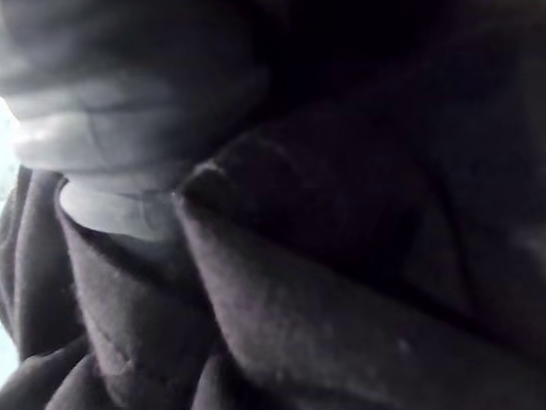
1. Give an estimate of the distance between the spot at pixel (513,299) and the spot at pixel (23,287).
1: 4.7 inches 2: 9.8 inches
1
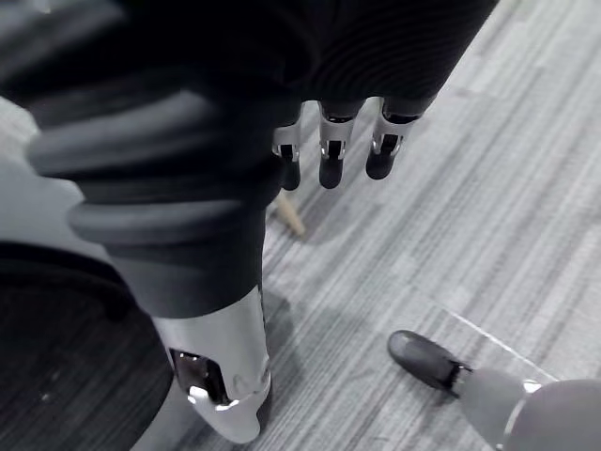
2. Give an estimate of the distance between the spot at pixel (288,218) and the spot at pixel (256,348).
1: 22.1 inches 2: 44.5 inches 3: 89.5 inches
1
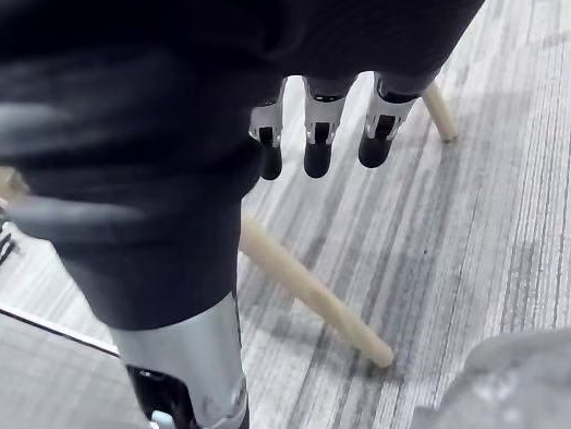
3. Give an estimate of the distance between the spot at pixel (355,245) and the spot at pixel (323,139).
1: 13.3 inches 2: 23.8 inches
1
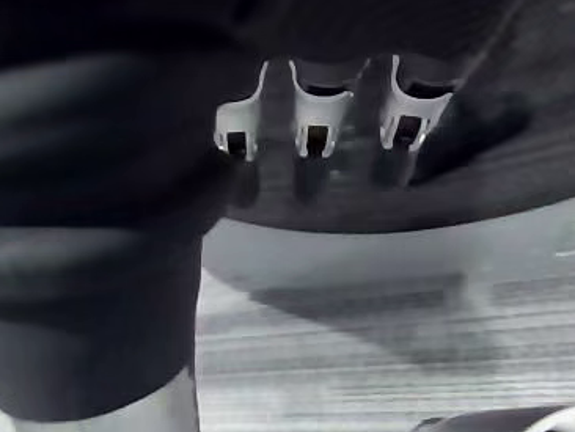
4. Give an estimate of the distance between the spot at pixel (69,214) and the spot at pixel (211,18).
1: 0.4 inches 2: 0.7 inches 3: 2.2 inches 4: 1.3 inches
4
